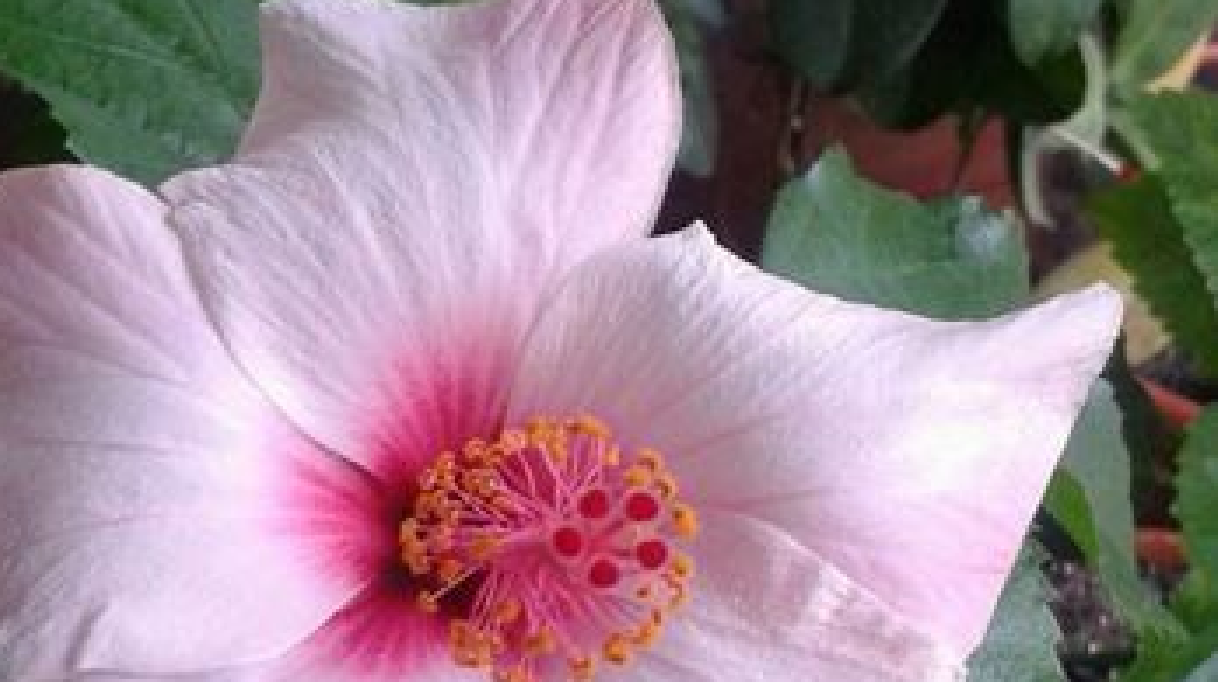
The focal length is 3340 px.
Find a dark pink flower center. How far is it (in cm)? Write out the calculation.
Position in the image: (547, 550)
Edges: (404, 554), (694, 533)
Span in pixels = √((694 - 404)² + (554 - 533)²) = 291 px
Real span ≈ 3.3 cm
Depth = focal length × real span / span in pixels = 3340 × 3.3 / 291 = 37.9 cm
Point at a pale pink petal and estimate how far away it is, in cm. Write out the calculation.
Position in the image: (827, 410)
Edges: (540, 327), (1044, 480)
Span in pixels = √((1044 - 540)² + (480 - 327)²) = 527 px
Real span ≈ 5.8 cm
Depth = focal length × real span / span in pixels = 3340 × 5.8 / 527 = 36.8 cm
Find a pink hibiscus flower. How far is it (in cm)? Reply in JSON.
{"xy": [421, 564], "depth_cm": 37.8}
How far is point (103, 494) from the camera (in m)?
0.351
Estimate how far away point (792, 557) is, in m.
0.362
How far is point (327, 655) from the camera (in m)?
0.370
